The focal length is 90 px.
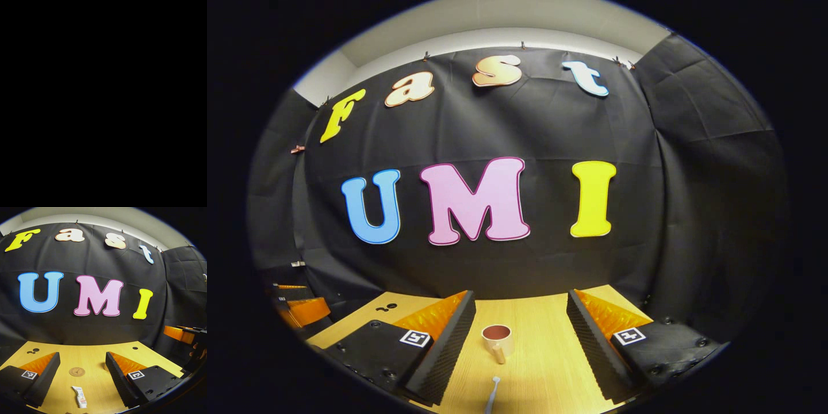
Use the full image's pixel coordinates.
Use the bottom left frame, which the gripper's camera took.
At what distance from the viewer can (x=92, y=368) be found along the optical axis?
44.5 cm

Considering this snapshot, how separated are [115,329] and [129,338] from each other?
209 millimetres

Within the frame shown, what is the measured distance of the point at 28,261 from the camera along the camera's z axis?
39.4 centimetres

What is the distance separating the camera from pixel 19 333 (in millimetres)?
480

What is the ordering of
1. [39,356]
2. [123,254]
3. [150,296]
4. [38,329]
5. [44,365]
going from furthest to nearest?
[150,296] > [123,254] > [38,329] > [39,356] > [44,365]

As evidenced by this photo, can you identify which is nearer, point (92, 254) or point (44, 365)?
point (44, 365)

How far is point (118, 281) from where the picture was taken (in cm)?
65.9

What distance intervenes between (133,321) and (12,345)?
1.099 meters

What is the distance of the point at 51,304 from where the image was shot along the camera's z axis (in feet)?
1.742

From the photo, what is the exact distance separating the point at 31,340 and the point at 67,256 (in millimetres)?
807

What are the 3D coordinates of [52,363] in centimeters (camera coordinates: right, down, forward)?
(-6.5, 8.3, 9.2)

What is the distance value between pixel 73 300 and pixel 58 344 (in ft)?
1.380

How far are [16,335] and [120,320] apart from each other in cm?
86.6

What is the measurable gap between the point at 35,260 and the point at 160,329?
4.542 ft

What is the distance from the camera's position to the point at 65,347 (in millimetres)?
617

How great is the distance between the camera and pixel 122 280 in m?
0.669

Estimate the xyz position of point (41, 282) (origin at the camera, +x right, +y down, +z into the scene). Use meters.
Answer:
(-0.394, -0.216, 0.477)

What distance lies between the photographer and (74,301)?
0.587m

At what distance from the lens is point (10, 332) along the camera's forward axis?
415 millimetres

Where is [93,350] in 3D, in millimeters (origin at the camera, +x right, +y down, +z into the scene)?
(-64, 352, 644)

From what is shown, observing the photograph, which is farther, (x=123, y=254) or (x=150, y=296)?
(x=150, y=296)

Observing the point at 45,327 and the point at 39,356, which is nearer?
the point at 39,356

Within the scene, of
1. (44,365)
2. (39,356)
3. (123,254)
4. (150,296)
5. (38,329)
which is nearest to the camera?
(44,365)
